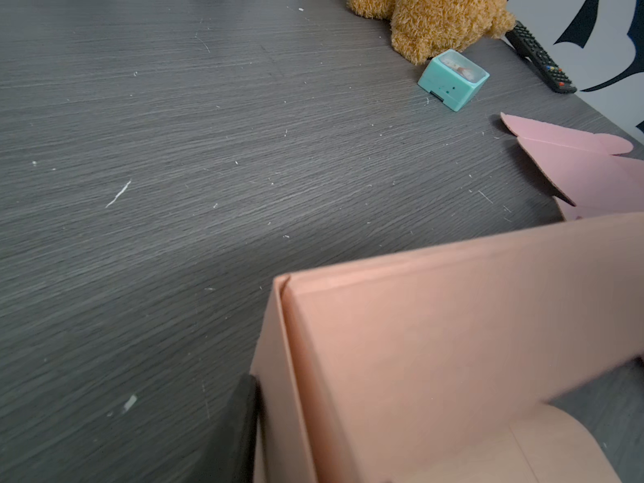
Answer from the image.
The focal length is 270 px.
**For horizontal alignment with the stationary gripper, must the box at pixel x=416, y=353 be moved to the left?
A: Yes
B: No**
A

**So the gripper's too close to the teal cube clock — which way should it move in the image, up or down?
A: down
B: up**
A

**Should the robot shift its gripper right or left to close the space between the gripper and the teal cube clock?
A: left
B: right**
B

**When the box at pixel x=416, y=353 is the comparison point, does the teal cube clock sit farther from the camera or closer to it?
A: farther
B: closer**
A

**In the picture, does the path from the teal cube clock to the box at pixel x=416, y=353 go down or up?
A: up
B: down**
B

